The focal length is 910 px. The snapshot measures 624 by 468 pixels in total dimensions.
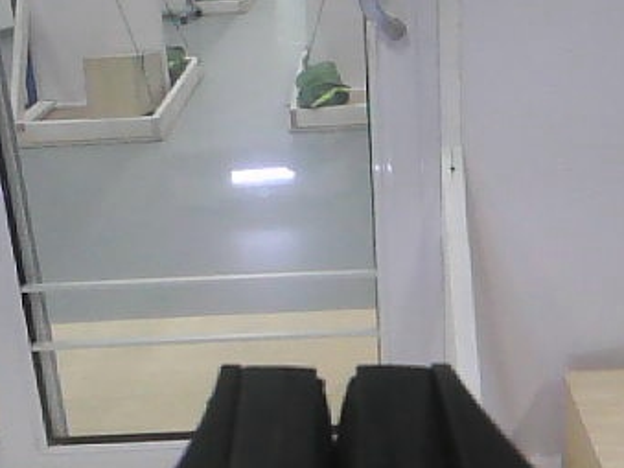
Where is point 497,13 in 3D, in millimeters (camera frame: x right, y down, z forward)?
(272, -322, 1316)

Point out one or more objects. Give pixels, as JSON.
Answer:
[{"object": "door", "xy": [190, 142]}]

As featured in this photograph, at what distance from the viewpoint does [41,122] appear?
1403 mm

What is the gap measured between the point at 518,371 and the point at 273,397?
143.4 cm

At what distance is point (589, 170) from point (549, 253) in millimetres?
145

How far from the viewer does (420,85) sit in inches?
53.60

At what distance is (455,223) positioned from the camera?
53.40 inches

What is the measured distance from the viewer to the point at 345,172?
1.421 m

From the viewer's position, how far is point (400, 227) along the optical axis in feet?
4.677

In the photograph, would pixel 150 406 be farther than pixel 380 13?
Yes

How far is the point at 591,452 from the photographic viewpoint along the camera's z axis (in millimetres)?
1249

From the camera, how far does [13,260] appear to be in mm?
1477

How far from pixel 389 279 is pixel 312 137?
257mm

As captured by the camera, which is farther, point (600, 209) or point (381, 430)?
point (600, 209)

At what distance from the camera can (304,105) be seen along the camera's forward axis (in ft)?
4.550

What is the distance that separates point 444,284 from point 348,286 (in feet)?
0.501

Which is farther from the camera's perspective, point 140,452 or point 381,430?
point 140,452

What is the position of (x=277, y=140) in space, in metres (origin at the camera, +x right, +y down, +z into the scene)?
(-0.053, -0.144, 1.404)
